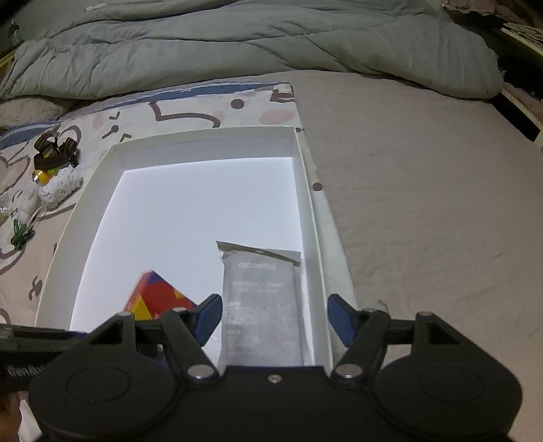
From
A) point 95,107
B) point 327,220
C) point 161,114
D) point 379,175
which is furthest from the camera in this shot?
point 95,107

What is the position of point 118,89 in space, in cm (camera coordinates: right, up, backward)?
(-43.7, 40.3, -51.1)

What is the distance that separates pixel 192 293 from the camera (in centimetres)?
23.1

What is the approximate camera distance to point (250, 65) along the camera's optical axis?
0.541 metres

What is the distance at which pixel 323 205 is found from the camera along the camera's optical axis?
27.1 centimetres

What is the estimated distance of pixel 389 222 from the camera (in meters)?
0.306

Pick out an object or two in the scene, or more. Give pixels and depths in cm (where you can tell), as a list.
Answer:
- fuzzy white roll (59, 189)
- bed (424, 190): 34.2 cm
- white shallow box (305, 190): 25.2 cm
- grey quilt (238, 44): 51.4 cm
- cartoon-print cloth (204, 109): 42.1 cm

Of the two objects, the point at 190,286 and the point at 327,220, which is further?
the point at 327,220

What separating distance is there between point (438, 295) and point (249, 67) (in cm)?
63.8

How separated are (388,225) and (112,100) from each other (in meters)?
0.733

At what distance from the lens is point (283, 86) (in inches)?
17.16

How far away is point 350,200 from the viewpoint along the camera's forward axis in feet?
1.067

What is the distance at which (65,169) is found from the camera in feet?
0.970

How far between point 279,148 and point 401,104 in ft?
1.332

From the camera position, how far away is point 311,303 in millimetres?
209

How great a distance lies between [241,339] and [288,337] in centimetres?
3.8

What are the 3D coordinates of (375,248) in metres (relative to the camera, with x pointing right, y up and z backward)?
(0.117, -0.014, -0.284)

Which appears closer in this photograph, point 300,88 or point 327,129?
point 327,129
